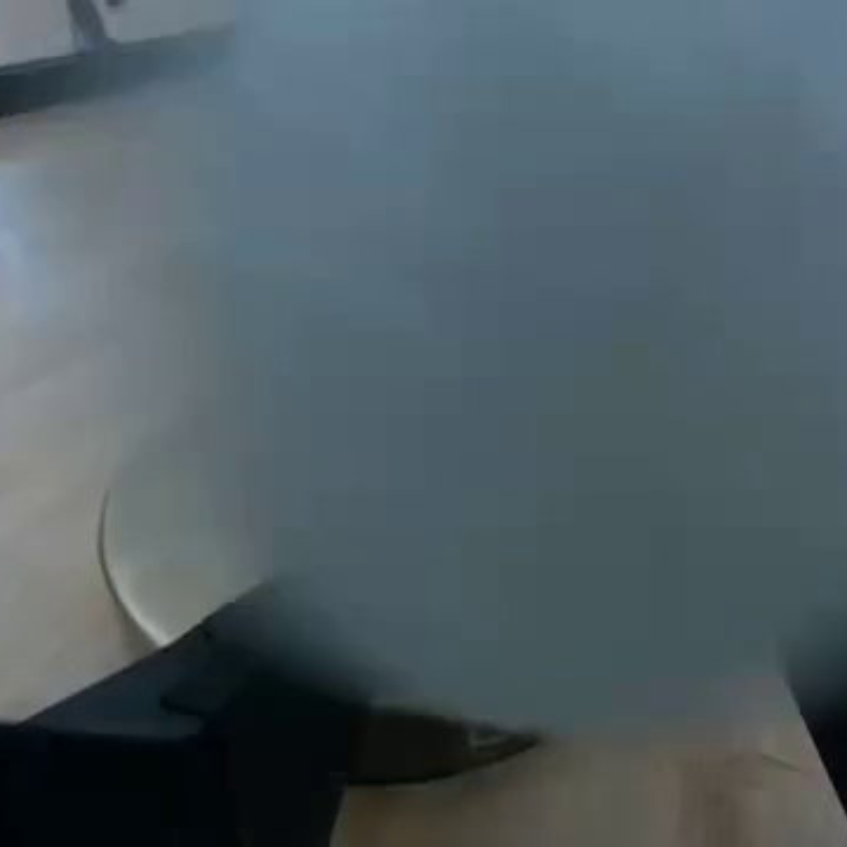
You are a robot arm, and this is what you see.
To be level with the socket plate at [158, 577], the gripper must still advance 0.6 inches.
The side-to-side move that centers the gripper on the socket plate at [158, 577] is 2.7 inches left.
